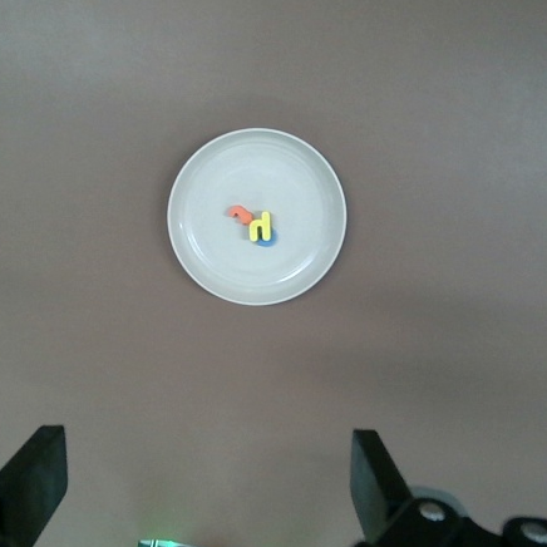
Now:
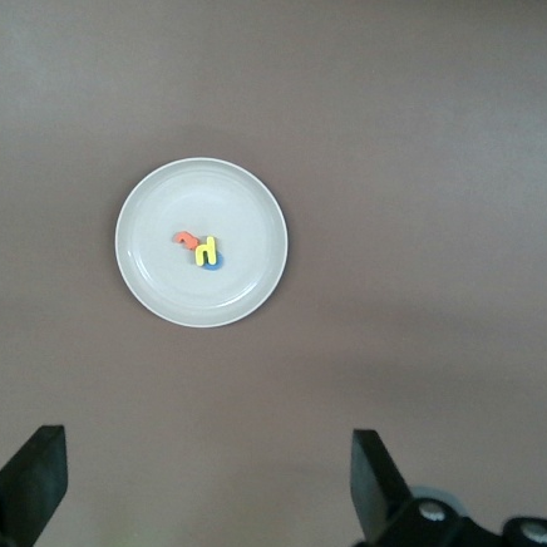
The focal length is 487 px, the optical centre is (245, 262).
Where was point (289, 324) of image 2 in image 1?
[341, 305]
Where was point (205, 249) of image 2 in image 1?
[259, 224]
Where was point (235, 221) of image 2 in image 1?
[291, 196]
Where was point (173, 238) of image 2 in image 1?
[227, 212]
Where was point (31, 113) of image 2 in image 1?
[85, 77]
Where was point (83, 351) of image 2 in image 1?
[129, 325]
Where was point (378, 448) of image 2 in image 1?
on the gripper
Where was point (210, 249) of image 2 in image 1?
[264, 224]
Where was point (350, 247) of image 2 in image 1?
[410, 228]
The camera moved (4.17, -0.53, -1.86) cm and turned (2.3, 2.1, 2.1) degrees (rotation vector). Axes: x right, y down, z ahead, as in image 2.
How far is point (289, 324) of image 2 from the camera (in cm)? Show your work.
Match in image 1: (341, 305)
Lens distortion: small
Corrected for the turn = (341, 305) rotated by (-2.3, -2.1, -2.1) degrees = (325, 321)
Disparity in x = 325 − 289 = 36 px
Pixels from centre = 325 − 245 = 80 px
Depth = (focal length × move right − pixels from centre × move ahead) / disparity = (487 × 4.17 − 80 × (-1.86)) / 36 = (2030.79 − (-148.8)) / 36 = 2179.59 / 36 = 60.5 cm
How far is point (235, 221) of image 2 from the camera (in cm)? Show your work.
Match in image 1: (291, 196)
Lens distortion: small
Corrected for the turn = (291, 196) rotated by (-2.3, -2.1, -2.1) degrees = (271, 215)
Disparity in x = 271 − 235 = 36 px
Pixels from centre = 271 − 245 = 26 px
Depth = (focal length × move right − pixels from centre × move ahead) / disparity = (487 × 4.17 − 26 × (-1.86)) / 36 = (2030.79 − (-48.36)) / 36 = 2079.15 / 36 = 57.8 cm
